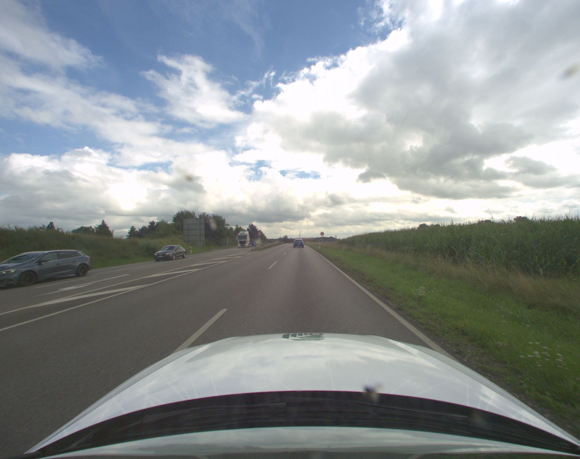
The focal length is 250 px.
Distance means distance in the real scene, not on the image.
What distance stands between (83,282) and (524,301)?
50.7ft

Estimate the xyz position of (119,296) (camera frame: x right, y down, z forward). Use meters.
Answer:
(-4.88, 1.90, 7.37)

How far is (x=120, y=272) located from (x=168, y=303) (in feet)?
35.1

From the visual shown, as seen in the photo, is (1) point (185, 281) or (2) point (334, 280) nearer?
(2) point (334, 280)

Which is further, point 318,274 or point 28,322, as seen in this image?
point 318,274

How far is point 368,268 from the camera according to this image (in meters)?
12.2

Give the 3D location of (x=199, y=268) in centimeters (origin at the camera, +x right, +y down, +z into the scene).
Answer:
(-504, 216, 1429)

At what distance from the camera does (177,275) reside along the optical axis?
38.4 feet

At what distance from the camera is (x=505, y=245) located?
9.00m

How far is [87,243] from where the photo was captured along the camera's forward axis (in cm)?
2466

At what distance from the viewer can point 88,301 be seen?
689cm

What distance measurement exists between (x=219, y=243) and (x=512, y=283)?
248ft

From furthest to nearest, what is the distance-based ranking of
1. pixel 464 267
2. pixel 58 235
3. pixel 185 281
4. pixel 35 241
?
1. pixel 58 235
2. pixel 35 241
3. pixel 185 281
4. pixel 464 267

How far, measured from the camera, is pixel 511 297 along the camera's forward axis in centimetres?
593

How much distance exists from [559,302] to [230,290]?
26.1 ft

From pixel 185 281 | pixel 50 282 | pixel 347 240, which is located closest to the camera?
pixel 185 281

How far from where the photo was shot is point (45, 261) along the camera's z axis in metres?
11.9

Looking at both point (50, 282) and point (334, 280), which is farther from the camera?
point (50, 282)

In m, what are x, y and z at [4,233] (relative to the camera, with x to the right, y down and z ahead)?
(-20.95, 0.32, 19.34)

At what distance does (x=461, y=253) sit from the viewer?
1147 centimetres

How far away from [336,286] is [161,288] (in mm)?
5838

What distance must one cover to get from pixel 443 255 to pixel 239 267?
1040 centimetres

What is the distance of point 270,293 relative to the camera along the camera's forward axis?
23.7 ft
